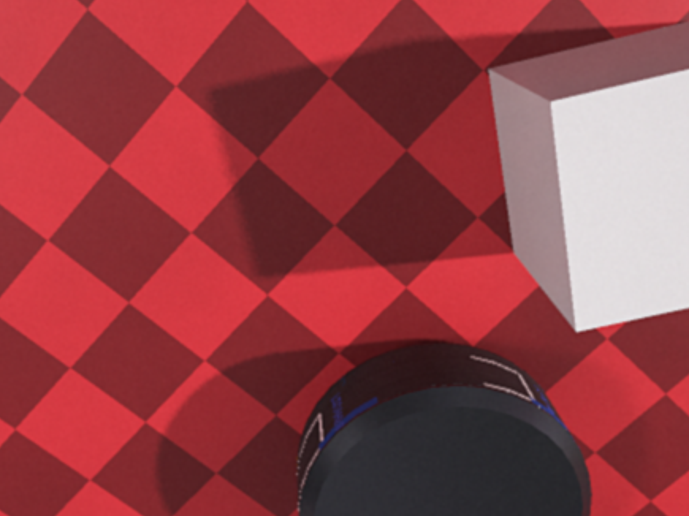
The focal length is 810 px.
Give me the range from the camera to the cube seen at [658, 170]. 17.8 cm
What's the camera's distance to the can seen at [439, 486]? 22.5 cm
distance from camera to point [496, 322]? 24.8 cm
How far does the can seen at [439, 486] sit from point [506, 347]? 5.0 cm
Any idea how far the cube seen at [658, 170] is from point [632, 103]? 1.6 cm
